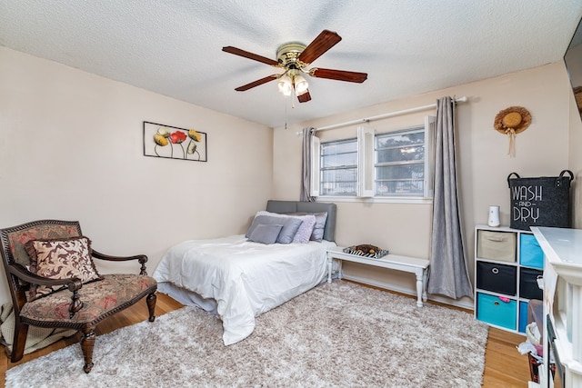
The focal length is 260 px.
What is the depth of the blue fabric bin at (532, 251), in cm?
228.1
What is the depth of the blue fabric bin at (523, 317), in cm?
231.6
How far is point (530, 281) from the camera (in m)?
2.285
